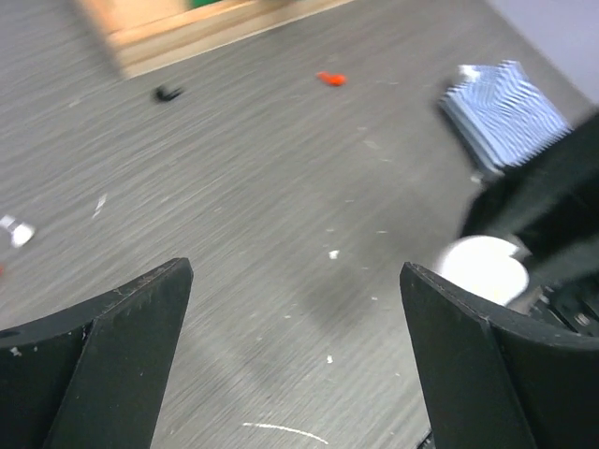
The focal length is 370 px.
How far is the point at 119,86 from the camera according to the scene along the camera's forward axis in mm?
405

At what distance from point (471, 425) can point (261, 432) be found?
27.7cm

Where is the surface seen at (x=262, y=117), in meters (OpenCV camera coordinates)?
(-0.044, -0.128, 0.431)

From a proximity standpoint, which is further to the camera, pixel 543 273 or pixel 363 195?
pixel 363 195

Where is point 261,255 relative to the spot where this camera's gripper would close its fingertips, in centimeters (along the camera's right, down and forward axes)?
(-3.6, 1.3, 22.5)

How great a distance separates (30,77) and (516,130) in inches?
23.12

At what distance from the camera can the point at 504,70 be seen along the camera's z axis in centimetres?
51.7

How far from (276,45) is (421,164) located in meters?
0.242

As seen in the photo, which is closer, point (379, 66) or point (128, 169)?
point (128, 169)

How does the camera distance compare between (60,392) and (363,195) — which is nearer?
(60,392)

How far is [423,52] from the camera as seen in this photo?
53.0 centimetres

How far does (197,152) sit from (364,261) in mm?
216

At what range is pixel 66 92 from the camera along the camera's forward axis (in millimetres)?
389

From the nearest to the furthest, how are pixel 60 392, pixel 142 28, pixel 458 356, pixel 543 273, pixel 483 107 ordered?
pixel 60 392
pixel 458 356
pixel 543 273
pixel 142 28
pixel 483 107

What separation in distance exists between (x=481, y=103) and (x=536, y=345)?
514 mm

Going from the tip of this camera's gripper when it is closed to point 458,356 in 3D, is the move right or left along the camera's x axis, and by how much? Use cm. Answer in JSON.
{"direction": "right", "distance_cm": 4.4}

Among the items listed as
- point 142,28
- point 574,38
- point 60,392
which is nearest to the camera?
point 60,392

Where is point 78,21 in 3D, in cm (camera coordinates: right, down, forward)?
(-25.7, -23.8, 42.1)

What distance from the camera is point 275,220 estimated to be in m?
0.391

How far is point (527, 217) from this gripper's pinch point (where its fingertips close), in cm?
13.3

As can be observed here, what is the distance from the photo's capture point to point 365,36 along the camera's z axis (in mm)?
515

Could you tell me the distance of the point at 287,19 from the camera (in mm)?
485

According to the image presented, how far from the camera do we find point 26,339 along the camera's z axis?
0.221ft

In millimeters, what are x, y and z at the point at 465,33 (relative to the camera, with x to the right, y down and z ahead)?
(260, -302, 568)

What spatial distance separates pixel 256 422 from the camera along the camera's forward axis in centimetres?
32.2

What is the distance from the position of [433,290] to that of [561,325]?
0.410m

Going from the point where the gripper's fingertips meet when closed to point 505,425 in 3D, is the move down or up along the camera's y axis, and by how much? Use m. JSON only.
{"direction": "down", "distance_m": 0.025}
